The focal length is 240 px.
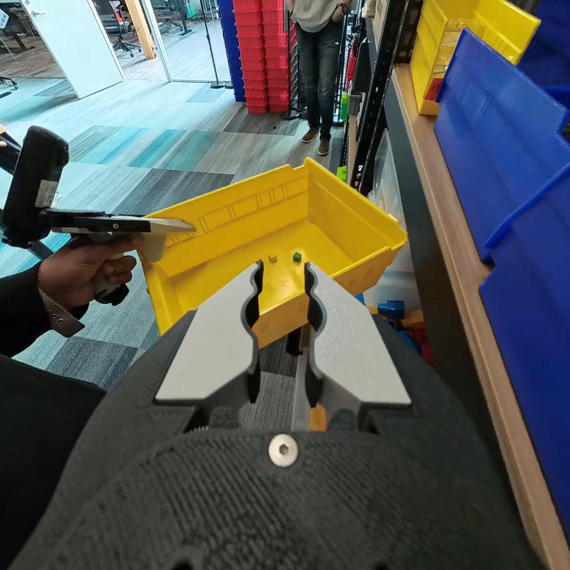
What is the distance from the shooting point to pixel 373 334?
0.084m

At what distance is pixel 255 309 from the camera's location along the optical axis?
0.107 metres

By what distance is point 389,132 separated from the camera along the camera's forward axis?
470 millimetres

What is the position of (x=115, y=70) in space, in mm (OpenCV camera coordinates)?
(-2946, -3719, 4152)

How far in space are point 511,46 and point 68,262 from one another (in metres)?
0.623

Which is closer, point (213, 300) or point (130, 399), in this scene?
point (130, 399)

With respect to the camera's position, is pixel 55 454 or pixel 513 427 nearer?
pixel 513 427

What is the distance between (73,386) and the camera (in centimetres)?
27.0

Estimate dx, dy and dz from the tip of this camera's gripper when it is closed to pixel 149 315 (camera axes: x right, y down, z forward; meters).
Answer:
(-0.856, 0.208, 1.355)

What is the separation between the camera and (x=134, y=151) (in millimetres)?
2770

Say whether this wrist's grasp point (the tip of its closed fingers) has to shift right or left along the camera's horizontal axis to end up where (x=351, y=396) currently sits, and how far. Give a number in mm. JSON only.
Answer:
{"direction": "right", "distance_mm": 18}

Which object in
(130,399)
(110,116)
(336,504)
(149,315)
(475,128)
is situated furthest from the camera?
(110,116)

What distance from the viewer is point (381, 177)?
0.621m

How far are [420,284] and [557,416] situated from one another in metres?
0.158

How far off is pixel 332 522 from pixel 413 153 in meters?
0.405

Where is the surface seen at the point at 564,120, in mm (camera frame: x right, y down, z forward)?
(162, -96, 139)

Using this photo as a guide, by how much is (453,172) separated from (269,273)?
0.264 meters

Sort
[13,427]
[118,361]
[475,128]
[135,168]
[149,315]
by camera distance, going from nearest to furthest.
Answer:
[13,427], [475,128], [118,361], [149,315], [135,168]

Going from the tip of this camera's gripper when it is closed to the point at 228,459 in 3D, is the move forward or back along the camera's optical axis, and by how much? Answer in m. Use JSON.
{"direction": "back", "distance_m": 0.104}

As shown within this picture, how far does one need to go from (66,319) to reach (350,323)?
0.338m

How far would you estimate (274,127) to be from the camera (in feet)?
9.946

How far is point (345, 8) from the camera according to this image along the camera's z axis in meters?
1.929

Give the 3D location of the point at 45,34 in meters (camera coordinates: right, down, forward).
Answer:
(-3.273, -3.419, 3.265)

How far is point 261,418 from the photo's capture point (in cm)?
116.0

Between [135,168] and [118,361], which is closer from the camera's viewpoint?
[118,361]

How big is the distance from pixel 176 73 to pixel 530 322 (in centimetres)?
627.5

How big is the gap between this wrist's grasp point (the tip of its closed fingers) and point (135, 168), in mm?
3123
